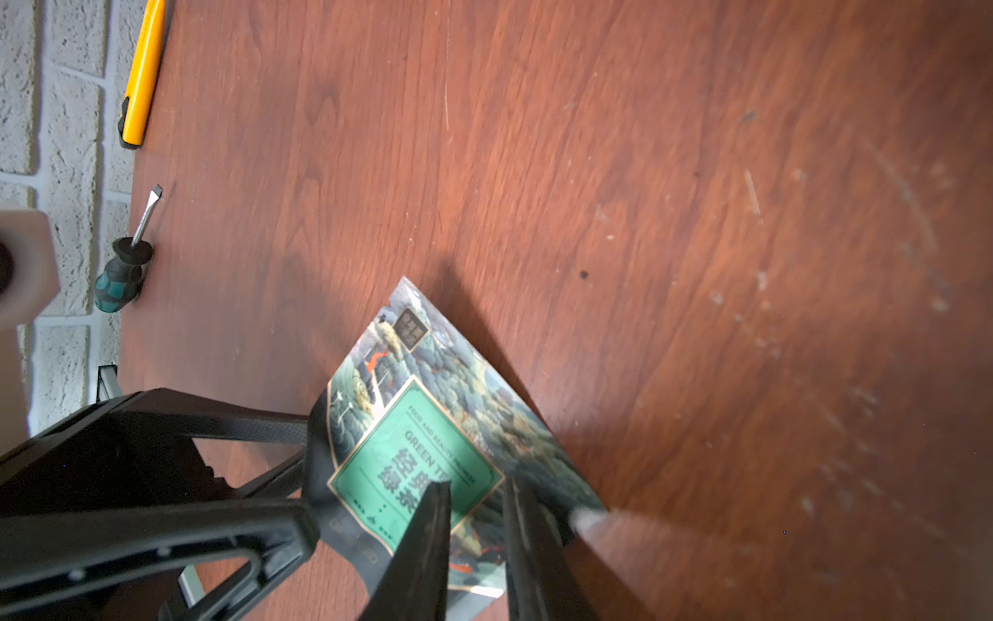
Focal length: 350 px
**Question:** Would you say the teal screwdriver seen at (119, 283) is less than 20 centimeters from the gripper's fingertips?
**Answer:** No.

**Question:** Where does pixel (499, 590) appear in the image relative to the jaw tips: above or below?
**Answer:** Below.

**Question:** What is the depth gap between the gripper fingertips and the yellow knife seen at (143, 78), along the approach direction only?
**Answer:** ~29.0 centimeters.

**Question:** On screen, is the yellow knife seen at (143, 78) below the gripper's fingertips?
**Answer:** No.

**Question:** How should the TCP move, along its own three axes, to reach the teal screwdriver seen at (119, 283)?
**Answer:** Left by 34.1 centimeters, down by 4.2 centimeters, forward by 23.6 centimeters.

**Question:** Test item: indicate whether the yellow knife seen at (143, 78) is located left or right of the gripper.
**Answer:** Left.

